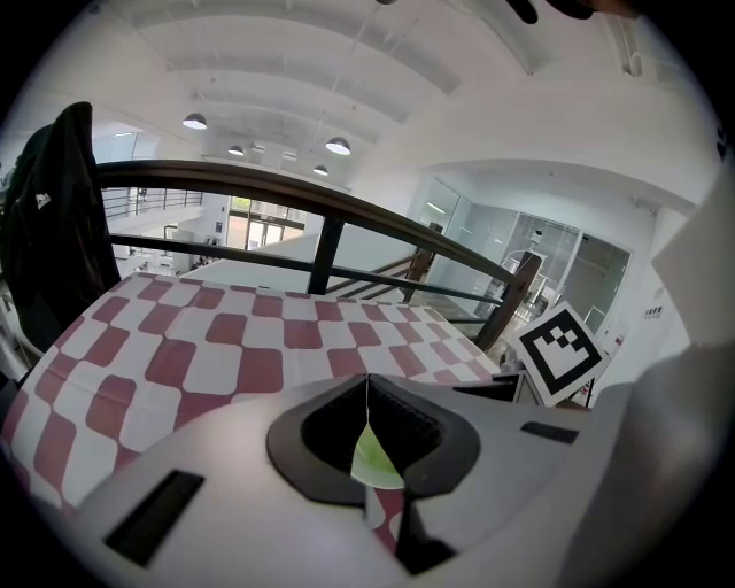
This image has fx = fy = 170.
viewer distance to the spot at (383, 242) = 2.12 m
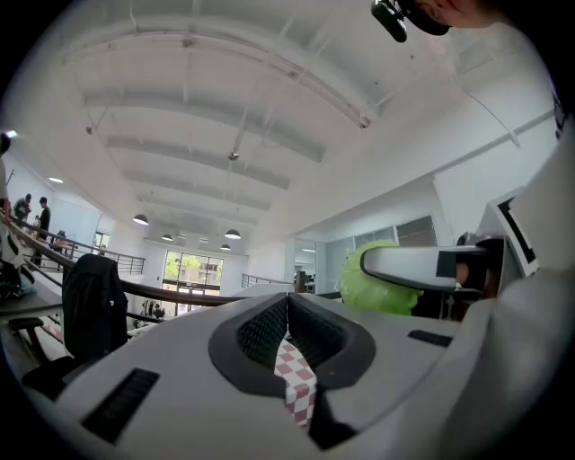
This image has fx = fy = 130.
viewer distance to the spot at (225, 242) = 6.66 m
